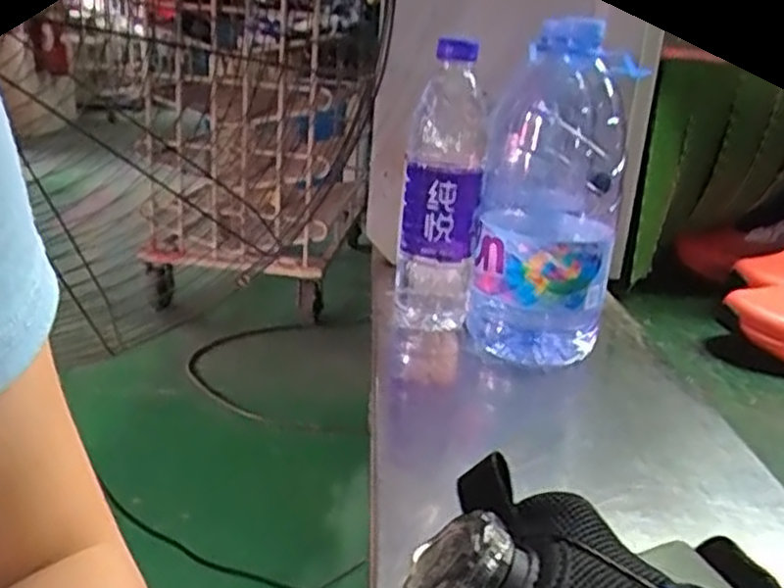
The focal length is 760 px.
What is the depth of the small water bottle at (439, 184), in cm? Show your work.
Edge pixels: (456, 37), (422, 330)
Actual span: about 23.4 cm
Span in the image = sqrt((456 - 422)^2 + (330 - 37)^2) = 295 px
Distance = focal length * actual span / span in the image = 760 * 23.4 / 295 = 60.3 cm
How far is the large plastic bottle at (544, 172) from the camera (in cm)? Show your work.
Edge pixels: (582, 17), (520, 364)
Actual span: about 26.9 cm
Span in the image = sqrt((582 - 520)^2 + (364 - 17)^2) = 352 px
Distance = focal length * actual span / span in the image = 760 * 26.9 / 352 = 58.1 cm
